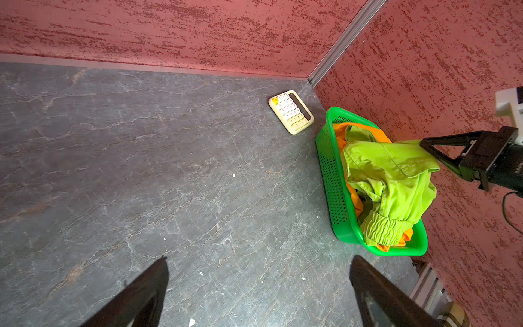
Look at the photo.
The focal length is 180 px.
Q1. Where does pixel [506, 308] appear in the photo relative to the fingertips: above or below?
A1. In the photo, pixel [506, 308] is below the fingertips.

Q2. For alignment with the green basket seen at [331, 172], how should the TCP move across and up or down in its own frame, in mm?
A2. Move 194 mm to the right and 149 mm down.

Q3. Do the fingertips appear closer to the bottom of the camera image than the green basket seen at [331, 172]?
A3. Yes.

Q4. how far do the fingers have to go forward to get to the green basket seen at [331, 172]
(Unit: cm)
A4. Around 35 cm to go.

